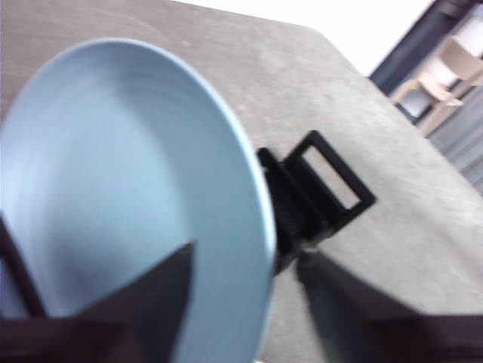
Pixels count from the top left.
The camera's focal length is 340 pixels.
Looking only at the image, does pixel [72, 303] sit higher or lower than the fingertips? In the image, pixel [72, 303] appears lower than the fingertips.
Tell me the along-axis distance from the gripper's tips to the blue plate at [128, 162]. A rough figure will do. It's 0.07 m.
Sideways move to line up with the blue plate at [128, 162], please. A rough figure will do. Roughly 0.07 m to the left.
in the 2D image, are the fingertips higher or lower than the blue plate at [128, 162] In the 2D image, the fingertips appear lower than the blue plate at [128, 162].
